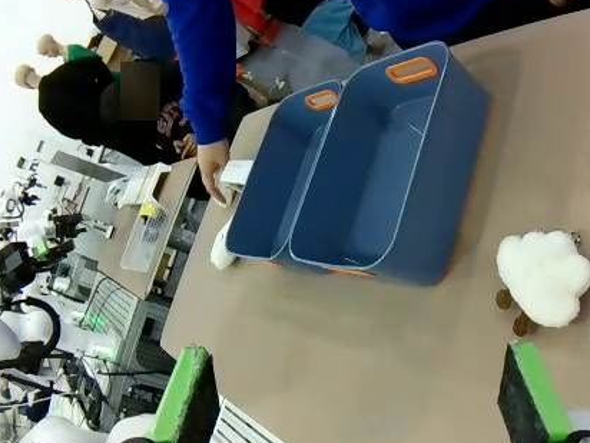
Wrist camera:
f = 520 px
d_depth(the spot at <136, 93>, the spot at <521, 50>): 182 centimetres
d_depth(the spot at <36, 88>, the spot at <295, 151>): 238 centimetres
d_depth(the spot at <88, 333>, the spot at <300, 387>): 127 centimetres
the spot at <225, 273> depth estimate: 102 centimetres
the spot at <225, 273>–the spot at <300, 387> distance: 38 centimetres
